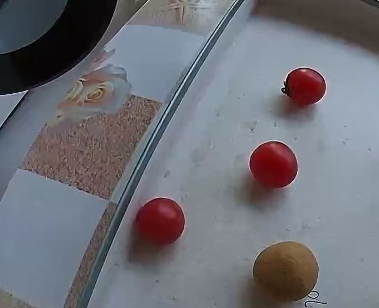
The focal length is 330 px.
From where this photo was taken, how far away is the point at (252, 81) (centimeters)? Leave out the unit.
19.4

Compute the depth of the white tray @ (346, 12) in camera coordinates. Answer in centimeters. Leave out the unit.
21.4

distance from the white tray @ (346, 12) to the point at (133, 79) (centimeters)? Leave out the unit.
15.7

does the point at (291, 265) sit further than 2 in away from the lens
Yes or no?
Yes

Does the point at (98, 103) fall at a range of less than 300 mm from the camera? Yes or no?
Yes

